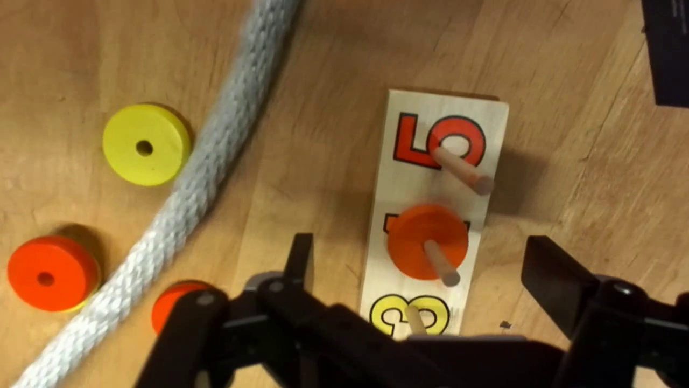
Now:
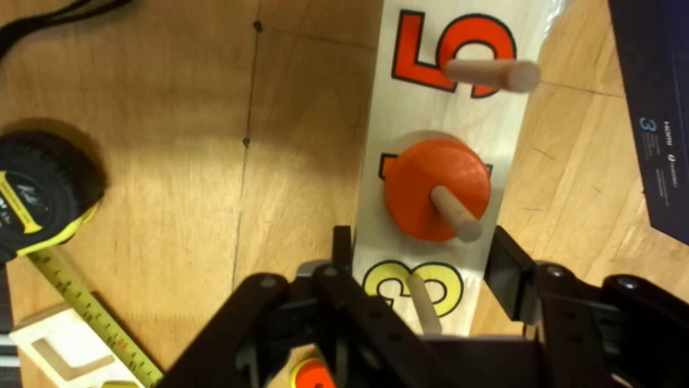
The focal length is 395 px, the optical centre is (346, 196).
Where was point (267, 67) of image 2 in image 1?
out of view
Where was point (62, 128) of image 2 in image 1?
out of view
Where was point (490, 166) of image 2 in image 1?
moved
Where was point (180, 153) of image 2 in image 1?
out of view
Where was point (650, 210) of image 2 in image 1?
[657, 67]
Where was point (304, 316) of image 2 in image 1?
on the gripper
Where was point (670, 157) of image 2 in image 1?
out of view
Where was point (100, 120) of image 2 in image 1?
out of view
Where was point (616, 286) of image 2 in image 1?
on the gripper
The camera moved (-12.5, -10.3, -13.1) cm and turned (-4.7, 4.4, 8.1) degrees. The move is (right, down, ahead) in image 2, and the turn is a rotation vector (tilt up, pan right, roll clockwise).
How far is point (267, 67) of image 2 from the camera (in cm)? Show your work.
In image 1: out of view, so can't triangulate
Estimated depth ≈ 23.7 cm
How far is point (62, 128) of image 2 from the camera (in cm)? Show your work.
In image 1: out of view, so can't triangulate
Estimated depth ≈ 23.4 cm
